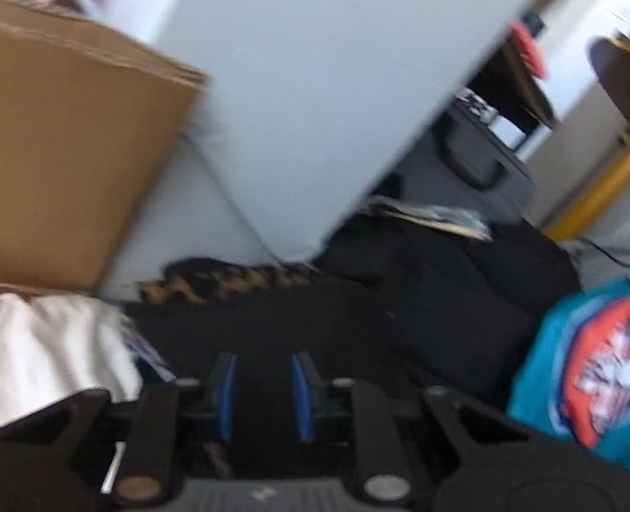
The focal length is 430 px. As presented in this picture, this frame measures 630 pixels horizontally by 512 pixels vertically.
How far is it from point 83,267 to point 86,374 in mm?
79

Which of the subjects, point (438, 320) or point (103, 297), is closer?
point (103, 297)

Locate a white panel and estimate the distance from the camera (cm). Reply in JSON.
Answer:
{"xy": [325, 31], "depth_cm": 23.9}

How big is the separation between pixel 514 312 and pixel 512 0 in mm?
312

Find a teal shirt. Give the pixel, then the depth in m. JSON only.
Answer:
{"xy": [570, 374], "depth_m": 0.306}

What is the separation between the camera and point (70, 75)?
0.162 m

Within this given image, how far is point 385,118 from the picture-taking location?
318 millimetres

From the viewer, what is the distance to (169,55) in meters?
0.213

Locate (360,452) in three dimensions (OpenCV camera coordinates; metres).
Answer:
(0.009, 0.035, 0.070)

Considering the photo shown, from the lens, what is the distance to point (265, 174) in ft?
1.023

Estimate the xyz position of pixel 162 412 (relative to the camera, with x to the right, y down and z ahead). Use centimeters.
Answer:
(-3.2, 3.3, 8.1)

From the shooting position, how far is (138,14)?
0.222 metres

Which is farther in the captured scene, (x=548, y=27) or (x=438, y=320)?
(x=548, y=27)

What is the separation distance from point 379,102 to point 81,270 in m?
0.257

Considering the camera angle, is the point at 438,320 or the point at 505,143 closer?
the point at 438,320

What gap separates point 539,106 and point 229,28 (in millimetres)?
560

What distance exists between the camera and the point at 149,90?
0.580ft

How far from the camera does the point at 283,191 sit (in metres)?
0.334

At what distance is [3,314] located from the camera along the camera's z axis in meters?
0.237

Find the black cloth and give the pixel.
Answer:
[296,317]
